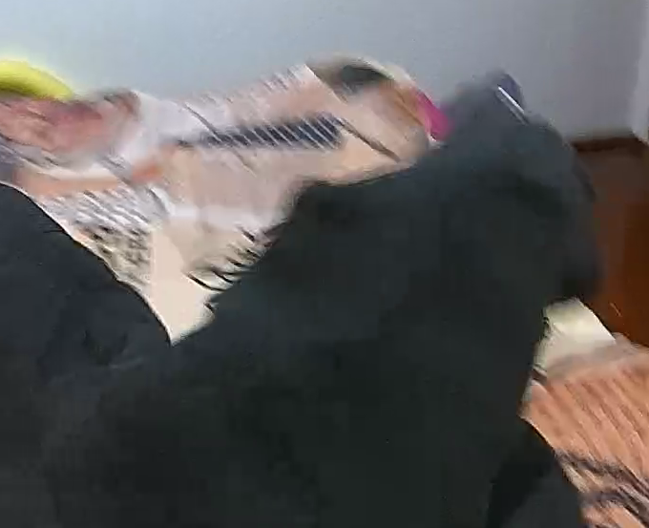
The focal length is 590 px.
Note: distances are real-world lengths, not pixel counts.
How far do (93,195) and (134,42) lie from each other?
864 millimetres

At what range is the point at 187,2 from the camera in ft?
4.114

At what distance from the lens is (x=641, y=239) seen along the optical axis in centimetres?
159.0

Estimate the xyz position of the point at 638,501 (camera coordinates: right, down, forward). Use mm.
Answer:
(153, 106, 233)

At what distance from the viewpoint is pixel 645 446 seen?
0.850 ft

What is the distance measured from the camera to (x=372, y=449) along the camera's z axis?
0.087 metres

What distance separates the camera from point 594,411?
280 mm

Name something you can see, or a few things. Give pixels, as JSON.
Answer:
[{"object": "large black garment", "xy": [227, 425]}]

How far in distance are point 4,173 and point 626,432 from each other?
57.4cm

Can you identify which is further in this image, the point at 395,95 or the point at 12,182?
the point at 395,95

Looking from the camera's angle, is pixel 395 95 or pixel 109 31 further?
pixel 109 31

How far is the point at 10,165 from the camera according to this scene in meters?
0.537

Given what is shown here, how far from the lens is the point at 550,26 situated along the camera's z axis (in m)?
1.677

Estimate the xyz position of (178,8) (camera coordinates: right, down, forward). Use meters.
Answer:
(-0.318, -0.605, 1.253)

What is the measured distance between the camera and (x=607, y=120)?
1.990 metres

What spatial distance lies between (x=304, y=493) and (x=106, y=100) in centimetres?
67.7

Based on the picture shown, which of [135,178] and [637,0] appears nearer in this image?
[135,178]

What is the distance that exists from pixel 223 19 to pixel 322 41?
0.869ft
